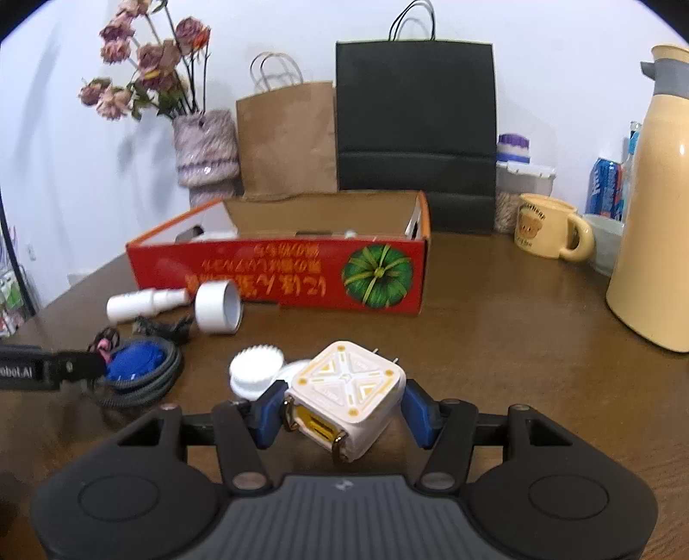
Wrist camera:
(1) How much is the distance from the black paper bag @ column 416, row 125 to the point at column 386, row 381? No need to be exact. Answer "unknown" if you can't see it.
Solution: 45 cm
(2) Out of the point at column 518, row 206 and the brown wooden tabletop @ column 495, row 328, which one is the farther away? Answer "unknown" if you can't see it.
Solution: The point at column 518, row 206
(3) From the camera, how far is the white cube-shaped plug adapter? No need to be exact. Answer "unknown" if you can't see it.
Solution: 12 cm
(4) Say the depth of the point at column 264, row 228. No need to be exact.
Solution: 51 cm
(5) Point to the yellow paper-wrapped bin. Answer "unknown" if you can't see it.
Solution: unknown
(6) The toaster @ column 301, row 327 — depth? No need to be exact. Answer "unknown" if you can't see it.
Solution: unknown
